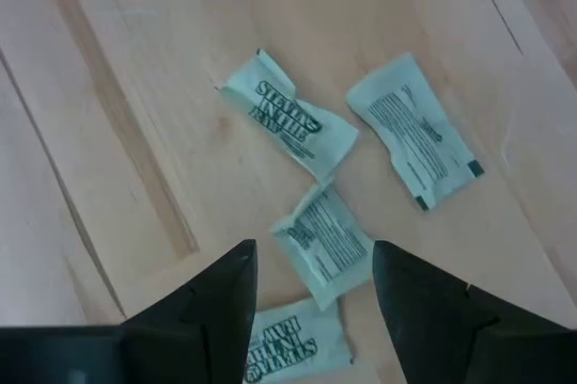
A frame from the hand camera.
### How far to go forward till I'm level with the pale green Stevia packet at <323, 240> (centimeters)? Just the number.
3.5

